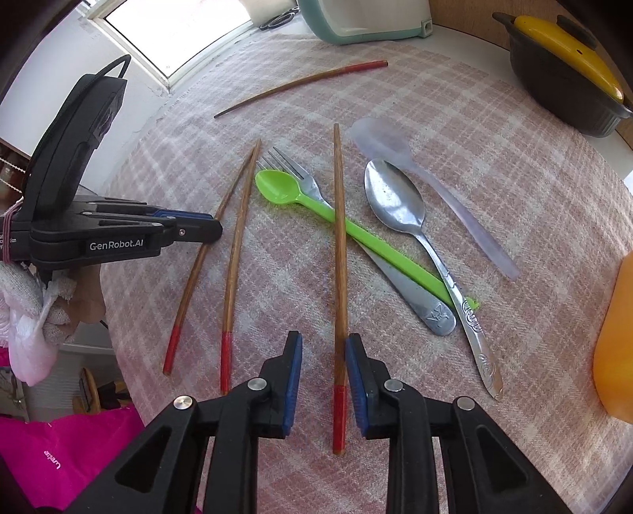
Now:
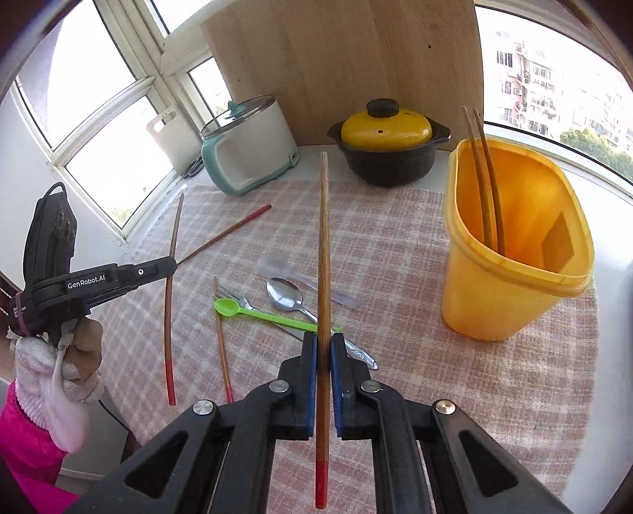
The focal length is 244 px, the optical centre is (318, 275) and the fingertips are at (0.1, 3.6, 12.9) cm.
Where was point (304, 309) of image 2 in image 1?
[425, 239]
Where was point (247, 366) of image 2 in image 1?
[283, 306]
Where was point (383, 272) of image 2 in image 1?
[556, 238]
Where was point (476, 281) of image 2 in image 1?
out of view
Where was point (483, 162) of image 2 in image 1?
out of view
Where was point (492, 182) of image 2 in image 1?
out of view
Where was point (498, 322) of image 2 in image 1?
out of view
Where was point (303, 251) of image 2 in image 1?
[437, 138]
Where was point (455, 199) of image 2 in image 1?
out of view
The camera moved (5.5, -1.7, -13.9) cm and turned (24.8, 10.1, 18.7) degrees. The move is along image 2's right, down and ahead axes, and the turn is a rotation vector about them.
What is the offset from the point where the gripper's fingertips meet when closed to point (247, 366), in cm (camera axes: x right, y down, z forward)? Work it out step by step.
Match in image 1: (283, 306)
Lens distortion: too large to triangulate
Depth by eye ≈ 26.4 cm
Right of the camera ≈ -8.4 cm
Down from the camera ≈ 10.8 cm
From the fingertips = (right, down, depth) - fingertips = (-8.4, 10.8, 26.4) - (0.1, 3.6, 12.9) = (-8.5, 7.2, 13.5) cm
Between the fingers? no
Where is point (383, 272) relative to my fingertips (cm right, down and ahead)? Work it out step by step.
Match in image 1: (556, 238)
Lens distortion: too large to triangulate
Depth by eye ≈ 27.9 cm
Right of the camera ≈ 7.6 cm
Down from the camera ≈ -0.3 cm
From the fingertips = (right, down, depth) - fingertips = (7.6, -0.3, 27.9) - (0.1, 3.6, 12.9) = (7.5, -3.9, 15.0) cm
Between the fingers? no
